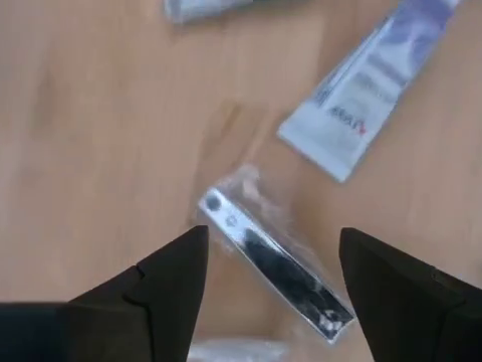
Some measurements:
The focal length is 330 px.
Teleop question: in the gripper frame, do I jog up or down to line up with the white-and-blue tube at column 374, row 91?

up

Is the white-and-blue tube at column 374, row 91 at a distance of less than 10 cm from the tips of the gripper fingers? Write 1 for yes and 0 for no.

1

